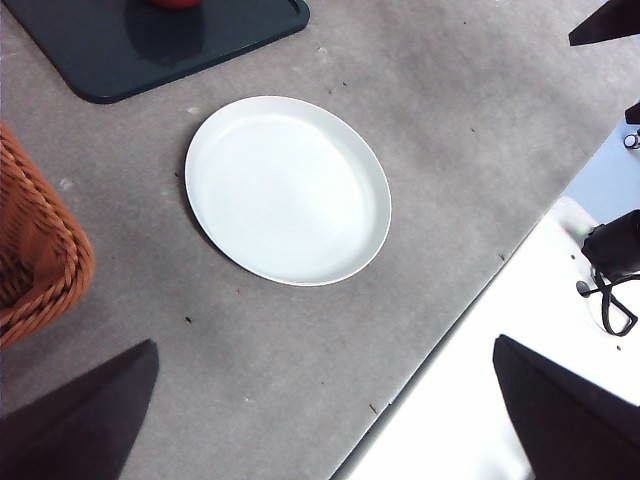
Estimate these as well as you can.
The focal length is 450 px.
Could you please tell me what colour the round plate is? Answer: White
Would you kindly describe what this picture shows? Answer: A round white plate sits on a grey surface, with part of a brown woven basket on the left, a dark tray holding a red object at the top, and dark gripper parts at the edges.
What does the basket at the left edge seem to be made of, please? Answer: Woven wicker or a similar material
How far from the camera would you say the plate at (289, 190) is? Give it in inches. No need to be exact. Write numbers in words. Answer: sixteen inches
